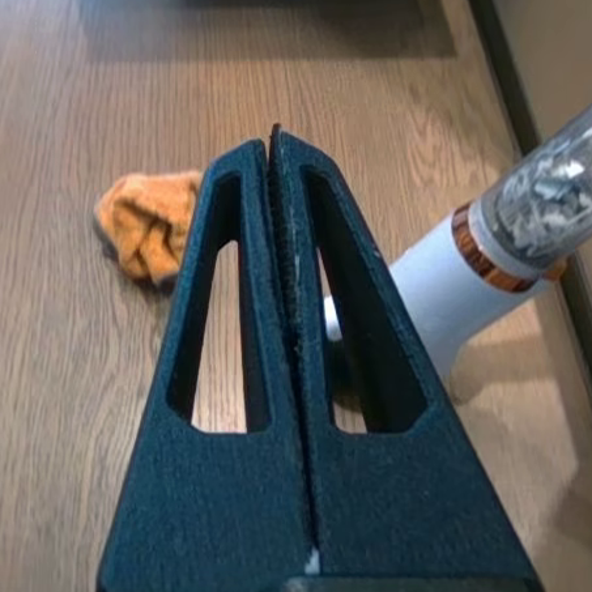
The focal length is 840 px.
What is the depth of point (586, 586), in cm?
65.5
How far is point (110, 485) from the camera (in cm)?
69.5
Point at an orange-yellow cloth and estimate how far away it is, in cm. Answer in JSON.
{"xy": [143, 212], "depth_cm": 77.7}
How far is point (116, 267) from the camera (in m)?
0.821
